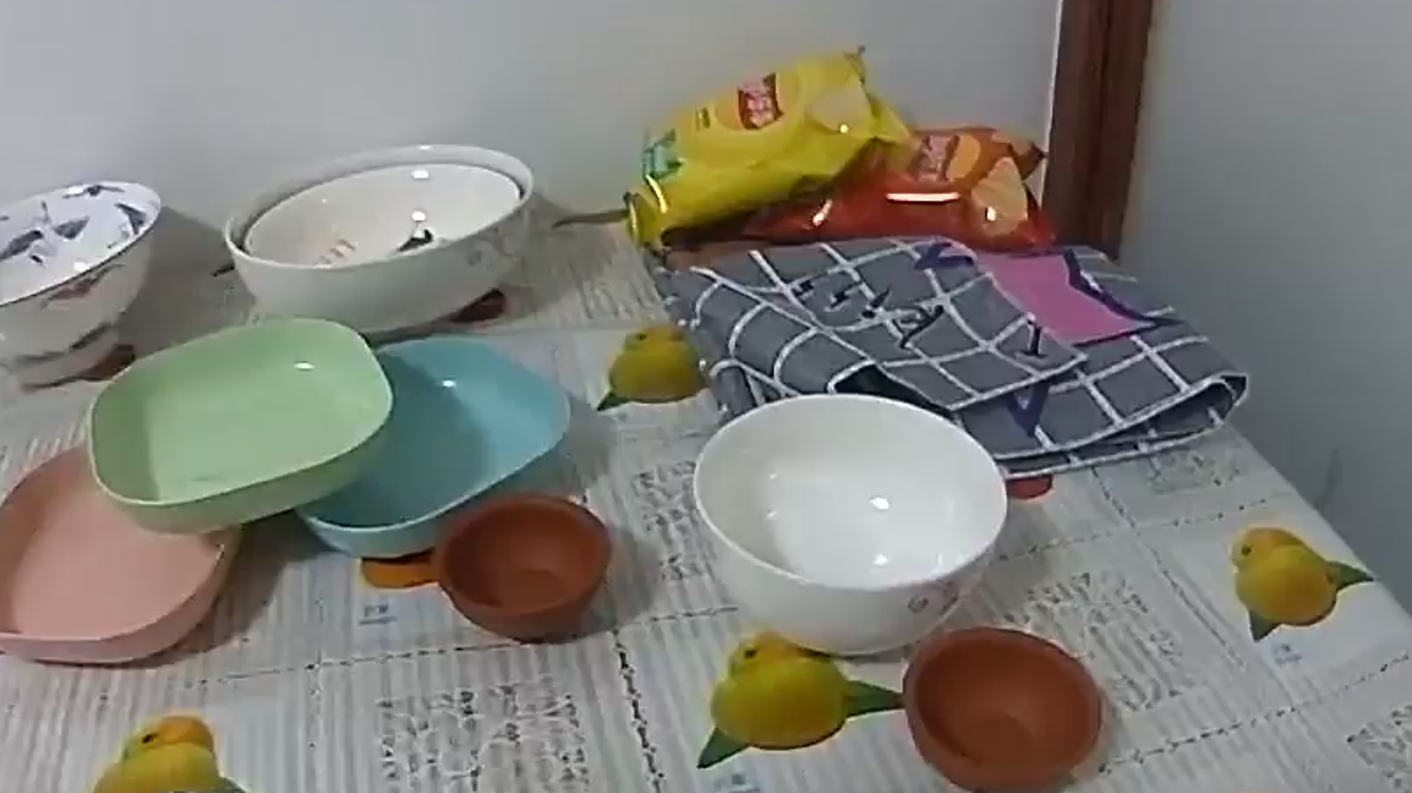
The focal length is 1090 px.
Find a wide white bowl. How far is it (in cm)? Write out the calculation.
Pixel: (850, 517)
Edges: (694, 489), (990, 554)
Size in pixels = sqrt((990 - 694)^2 + (554 - 489)^2) = 303 px
Real size: about 11.7 cm
Distance from the camera = focal length * real size / size in pixels = 1090 * 11.7 / 303 = 42.1 cm
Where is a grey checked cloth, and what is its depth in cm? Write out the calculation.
Pixel: (1037, 351)
Edges: (691, 340), (1238, 372)
Size in pixels = sqrt((1238 - 691)^2 + (372 - 340)^2) = 548 px
Real size: about 28.3 cm
Distance from the camera = focal length * real size / size in pixels = 1090 * 28.3 / 548 = 56.3 cm
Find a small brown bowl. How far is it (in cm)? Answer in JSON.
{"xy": [998, 709], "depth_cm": 38.7}
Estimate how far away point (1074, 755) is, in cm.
34.8
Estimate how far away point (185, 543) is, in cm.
45.6
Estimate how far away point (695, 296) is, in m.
0.566
